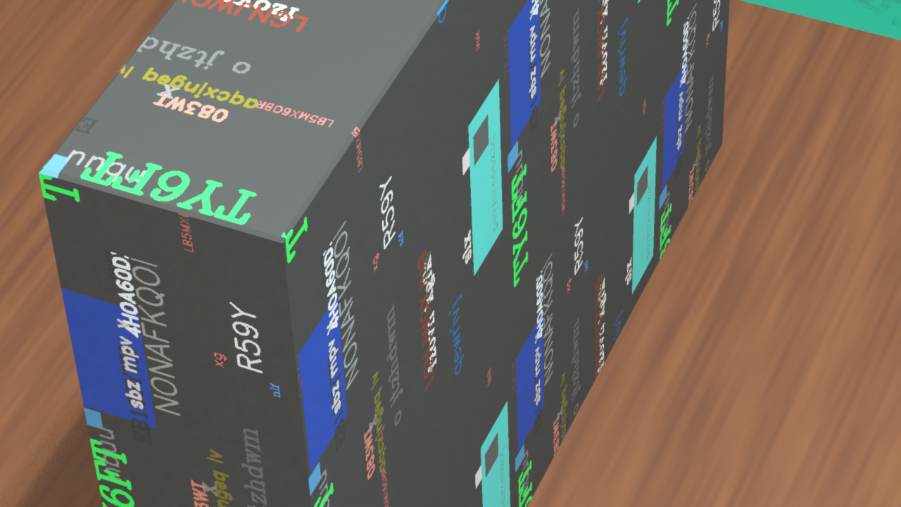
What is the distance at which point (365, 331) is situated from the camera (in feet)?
1.911

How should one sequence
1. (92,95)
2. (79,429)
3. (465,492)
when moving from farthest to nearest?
(92,95)
(79,429)
(465,492)

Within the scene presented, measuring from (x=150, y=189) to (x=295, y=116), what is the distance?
0.116 feet

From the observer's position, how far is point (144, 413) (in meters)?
0.582

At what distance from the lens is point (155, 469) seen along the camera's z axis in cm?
59.5

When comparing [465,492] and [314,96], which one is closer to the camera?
[314,96]

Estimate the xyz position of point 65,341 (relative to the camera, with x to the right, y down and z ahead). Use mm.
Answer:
(-116, 27, 800)

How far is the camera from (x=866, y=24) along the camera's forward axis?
2352 mm

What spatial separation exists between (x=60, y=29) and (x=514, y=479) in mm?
271

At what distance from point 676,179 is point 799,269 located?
4.7 centimetres

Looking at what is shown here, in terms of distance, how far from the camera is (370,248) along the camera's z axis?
1.875ft

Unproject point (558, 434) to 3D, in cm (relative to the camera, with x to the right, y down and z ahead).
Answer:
(3.1, 5.2, 75.9)

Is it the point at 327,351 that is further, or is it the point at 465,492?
the point at 465,492

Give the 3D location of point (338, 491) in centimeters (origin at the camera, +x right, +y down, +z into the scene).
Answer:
(-2.5, 5.3, 59.4)

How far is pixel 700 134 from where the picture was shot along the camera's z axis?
0.821 metres

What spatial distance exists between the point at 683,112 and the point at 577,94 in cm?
11.4

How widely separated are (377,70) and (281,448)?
8.4 centimetres

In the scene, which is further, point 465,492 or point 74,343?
point 465,492

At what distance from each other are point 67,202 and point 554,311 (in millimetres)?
208

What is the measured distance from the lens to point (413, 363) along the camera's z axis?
61.9 centimetres

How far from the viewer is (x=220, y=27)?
57.1 centimetres

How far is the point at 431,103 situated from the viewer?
58.3 centimetres

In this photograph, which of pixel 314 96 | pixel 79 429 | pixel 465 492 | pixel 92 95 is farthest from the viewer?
pixel 92 95
